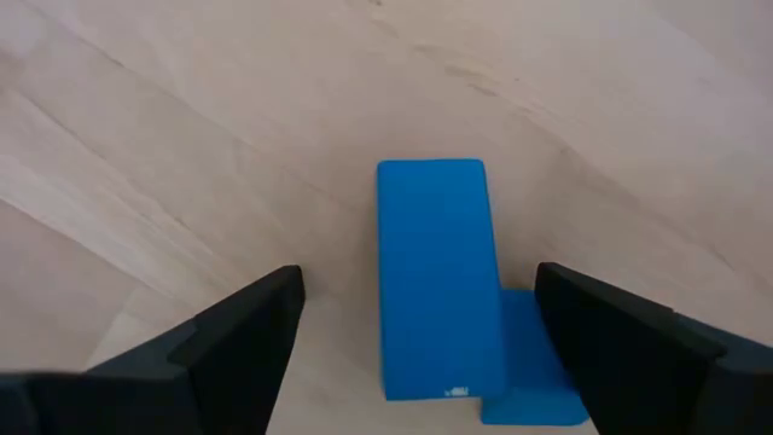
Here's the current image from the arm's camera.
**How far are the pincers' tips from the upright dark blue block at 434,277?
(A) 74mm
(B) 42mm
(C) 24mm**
C

